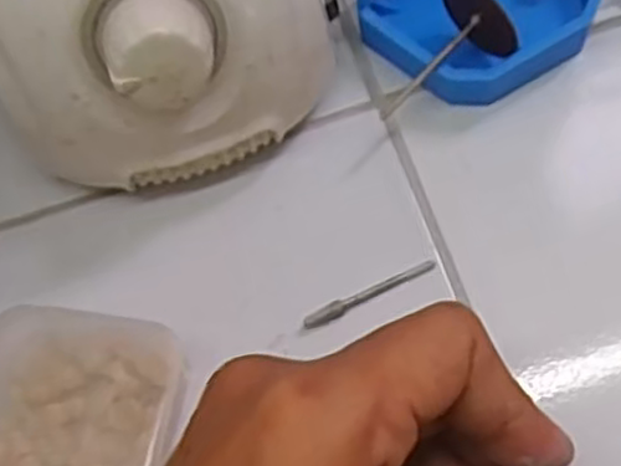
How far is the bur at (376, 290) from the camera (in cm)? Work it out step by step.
Edge pixels: (301, 327), (435, 260)
Physical size ≈ 4.6 cm
Size in pixels = √((435 - 301)² + (327 - 260)²) = 150 px
Focal length ≈ 850 px
Depth = focal length · physical size / size in pixels = 850 · 4.6 / 150 = 26.1 cm
